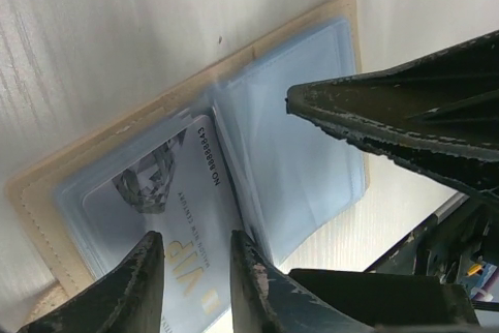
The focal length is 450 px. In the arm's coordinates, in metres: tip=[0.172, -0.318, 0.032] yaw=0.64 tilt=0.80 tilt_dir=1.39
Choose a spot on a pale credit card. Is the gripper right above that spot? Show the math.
Pale credit card: at (167, 195)
Where the gripper would land: (173, 226)
Gap right in the image ≈ -0.001 m
Gap up in the image ≈ 0.012 m
Image right, in the arm's axes = (cos(yaw), sin(yaw)) = (cos(0.64), sin(0.64)) = (0.802, 0.597)
Image up, in the arm's axes = (-sin(yaw), cos(yaw)) = (-0.597, 0.802)
Move = gap right × image right + gap up × image up = -0.001 × (0.802, 0.597) + 0.012 × (-0.597, 0.802) = (-0.008, 0.009) m
Goal = tip + move = (0.172, -0.318) + (-0.008, 0.009) = (0.164, -0.309) m
Distance to move = √((-0.008)² + 0.009²) = 0.012 m
Lined up (within 0.02 m)? 0.012 < 0.02, so yes
